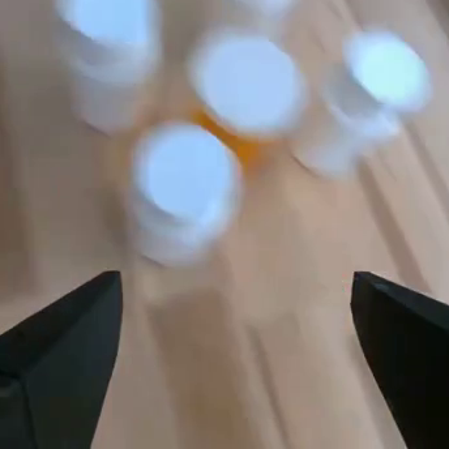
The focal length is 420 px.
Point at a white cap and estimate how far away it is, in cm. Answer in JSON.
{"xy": [249, 84], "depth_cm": 16.9}
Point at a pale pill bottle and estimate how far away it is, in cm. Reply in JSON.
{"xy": [183, 199], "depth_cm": 14.5}
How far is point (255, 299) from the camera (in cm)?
21.0
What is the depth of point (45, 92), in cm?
22.6
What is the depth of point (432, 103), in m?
0.27
